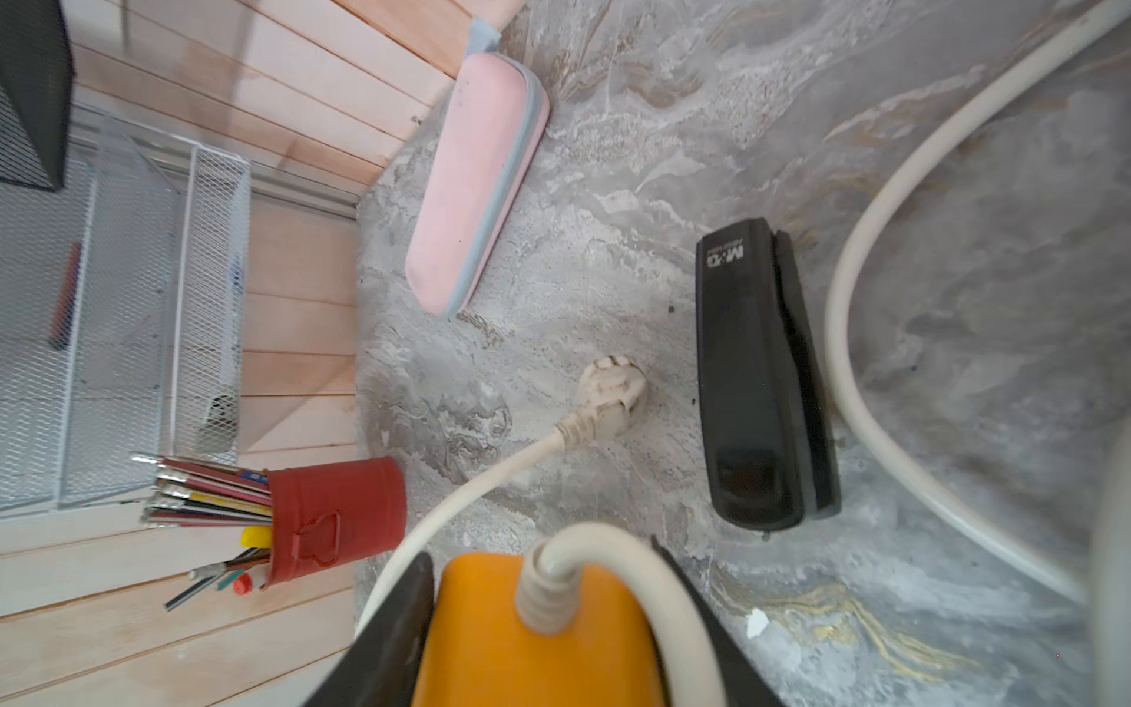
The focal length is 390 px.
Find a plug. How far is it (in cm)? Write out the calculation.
Pixel: (614, 384)
Edges: (577, 393), (633, 422)
Size in the image = √((633 − 577)² + (422 − 393)²) = 63 px
Real size ≈ 3.2 cm
Distance = focal length × real size / size in the image = 390 × 3.2 / 63 = 19.8 cm
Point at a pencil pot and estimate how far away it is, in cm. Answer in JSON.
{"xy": [339, 504], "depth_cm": 35.9}
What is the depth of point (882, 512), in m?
0.14
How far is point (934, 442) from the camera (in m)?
0.13
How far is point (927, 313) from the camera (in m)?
0.13
